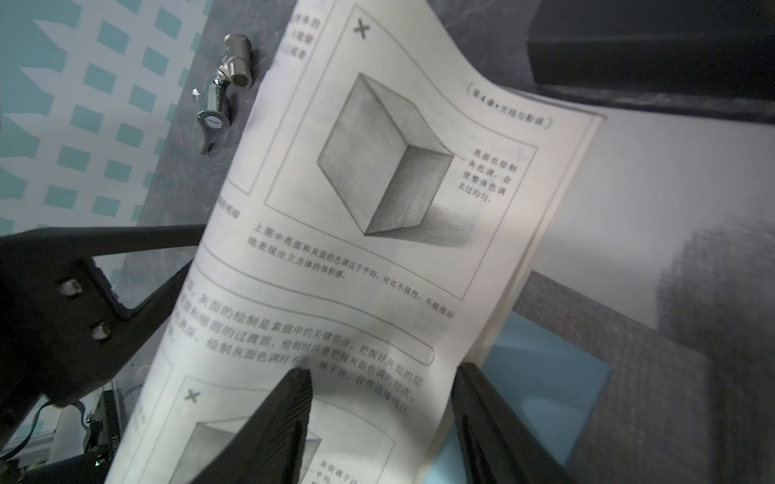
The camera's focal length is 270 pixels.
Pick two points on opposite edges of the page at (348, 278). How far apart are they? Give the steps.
Actual span ≈ 10.2 cm
Endpoints: (211, 217), (477, 336)
Span in pixels = √((477 - 211)² + (336 - 217)²) = 291 px
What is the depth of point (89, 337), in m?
0.120
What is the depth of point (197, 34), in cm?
47.0
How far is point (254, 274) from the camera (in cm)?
8.8
